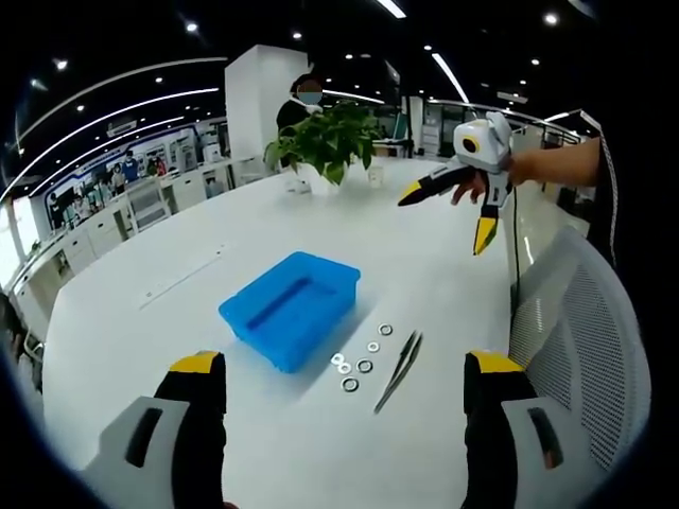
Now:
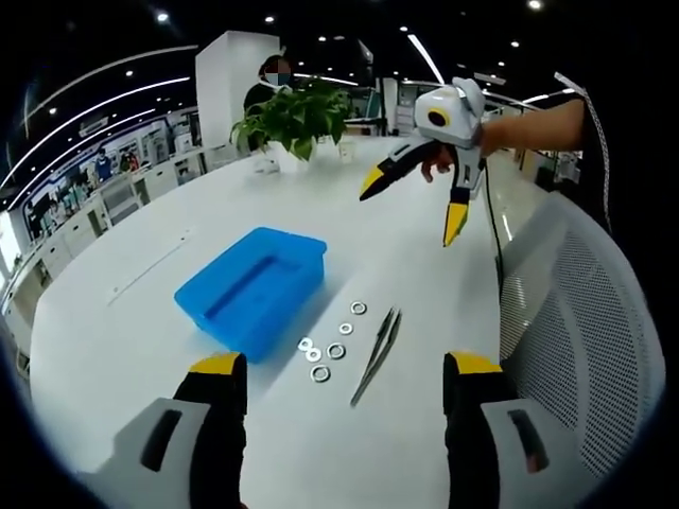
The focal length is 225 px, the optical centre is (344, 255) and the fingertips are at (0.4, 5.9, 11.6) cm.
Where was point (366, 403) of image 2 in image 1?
[388, 412]
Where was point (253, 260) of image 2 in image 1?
[290, 281]
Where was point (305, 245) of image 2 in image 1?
[339, 271]
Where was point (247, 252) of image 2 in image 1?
[286, 274]
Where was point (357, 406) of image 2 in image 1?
[379, 413]
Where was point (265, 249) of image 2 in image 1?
[302, 272]
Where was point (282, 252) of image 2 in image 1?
[317, 276]
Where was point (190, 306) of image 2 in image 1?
[233, 319]
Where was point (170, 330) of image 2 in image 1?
[206, 339]
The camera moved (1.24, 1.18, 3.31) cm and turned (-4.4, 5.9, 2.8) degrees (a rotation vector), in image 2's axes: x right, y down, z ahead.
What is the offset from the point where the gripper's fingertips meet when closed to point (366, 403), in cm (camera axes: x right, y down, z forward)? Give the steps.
Match in image 1: (388, 412)
Lens distortion: too large to triangulate
Estimated depth ≈ 16.4 cm
Right of the camera ≈ 1.9 cm
Down from the camera ≈ 12.9 cm
Offset = (right, down, depth) − fingertips = (1.9, 12.9, 16.4) − (0.4, 5.9, 11.6) = (1.5, 7.0, 4.8) cm
Between the fingers? no
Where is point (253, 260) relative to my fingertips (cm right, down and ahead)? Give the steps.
Match in image 1: (290, 281)
Lens distortion: too large to triangulate
Estimated depth ≈ 31.0 cm
Right of the camera ≈ -13.4 cm
Down from the camera ≈ 0.8 cm
Offset = (right, down, depth) − fingertips = (-13.4, 0.8, 31.0) − (0.4, 5.9, 11.6) = (-13.8, -5.1, 19.4) cm
Between the fingers? no
